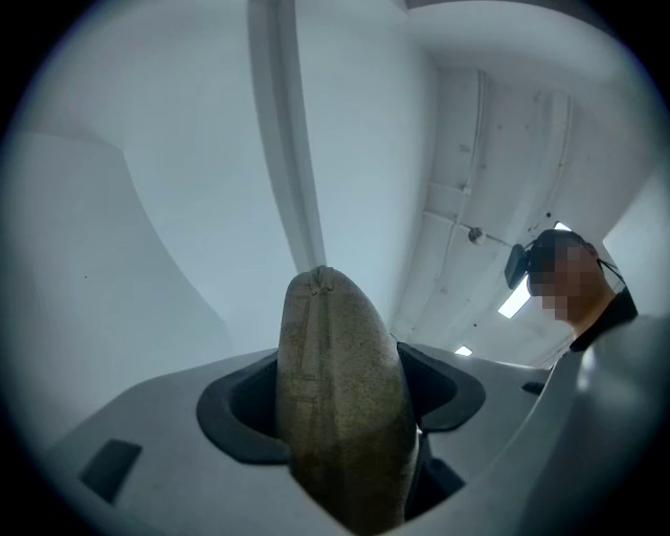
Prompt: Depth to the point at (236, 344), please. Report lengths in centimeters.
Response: 100.6 cm

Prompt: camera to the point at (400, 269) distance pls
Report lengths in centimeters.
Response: 227.8 cm

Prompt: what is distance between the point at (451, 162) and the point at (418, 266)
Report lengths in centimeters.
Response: 163.0 cm

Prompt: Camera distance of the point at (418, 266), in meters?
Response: 2.525 m

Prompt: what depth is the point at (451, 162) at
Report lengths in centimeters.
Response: 144.1 cm

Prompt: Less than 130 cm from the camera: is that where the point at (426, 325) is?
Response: no

